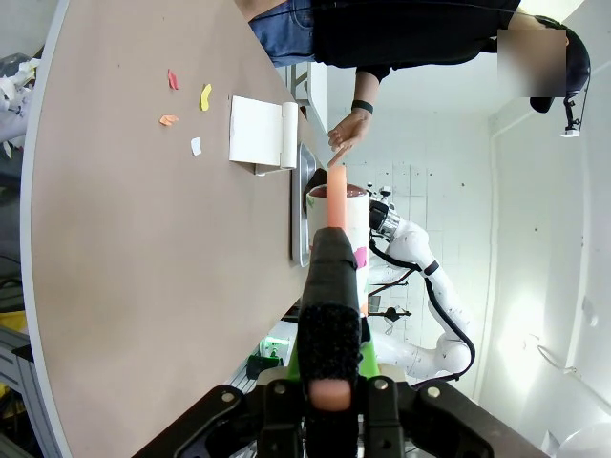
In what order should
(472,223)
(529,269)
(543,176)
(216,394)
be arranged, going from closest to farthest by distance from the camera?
(216,394) → (543,176) → (529,269) → (472,223)

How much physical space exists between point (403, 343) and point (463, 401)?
1.10 metres

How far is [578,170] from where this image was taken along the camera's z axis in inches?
74.77

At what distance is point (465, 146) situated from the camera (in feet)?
12.46

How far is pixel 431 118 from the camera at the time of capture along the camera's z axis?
391.7 centimetres

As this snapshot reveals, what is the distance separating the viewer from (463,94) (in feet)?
10.97

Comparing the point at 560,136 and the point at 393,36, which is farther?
the point at 560,136

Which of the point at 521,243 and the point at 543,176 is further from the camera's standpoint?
the point at 521,243

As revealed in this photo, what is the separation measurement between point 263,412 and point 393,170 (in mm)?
4180

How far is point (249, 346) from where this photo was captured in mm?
605

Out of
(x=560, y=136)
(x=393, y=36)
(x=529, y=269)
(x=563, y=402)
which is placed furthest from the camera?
(x=529, y=269)

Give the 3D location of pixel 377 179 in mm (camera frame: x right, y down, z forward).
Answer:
(859, -654, 4101)

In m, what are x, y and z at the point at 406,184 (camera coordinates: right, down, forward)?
(1.192, -0.590, 4.007)

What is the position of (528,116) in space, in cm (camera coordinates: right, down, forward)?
(208.6, -110.2, 266.9)

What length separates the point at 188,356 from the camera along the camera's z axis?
0.38 m

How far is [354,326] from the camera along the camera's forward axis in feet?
0.31

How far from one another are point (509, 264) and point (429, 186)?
133.1 centimetres

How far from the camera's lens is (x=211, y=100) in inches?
16.73

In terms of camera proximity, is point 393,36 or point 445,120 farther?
point 445,120

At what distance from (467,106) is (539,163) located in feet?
4.46

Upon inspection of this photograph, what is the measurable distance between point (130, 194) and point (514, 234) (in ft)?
11.80

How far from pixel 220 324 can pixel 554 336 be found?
8.737ft

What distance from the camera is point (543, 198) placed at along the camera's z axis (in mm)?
2447
